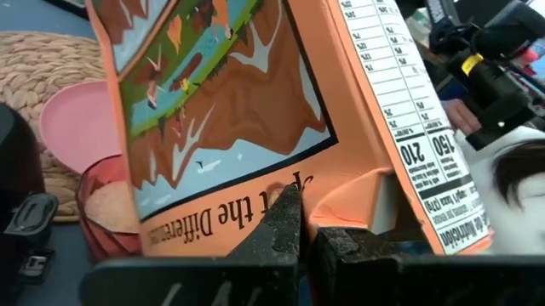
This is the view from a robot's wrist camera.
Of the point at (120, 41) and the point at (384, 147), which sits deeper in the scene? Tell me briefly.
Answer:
Looks like the point at (120, 41).
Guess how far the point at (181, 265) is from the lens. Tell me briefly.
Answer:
Roughly 34 millimeters from the viewpoint.
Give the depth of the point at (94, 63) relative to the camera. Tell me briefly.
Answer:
I'd estimate 471 millimeters.
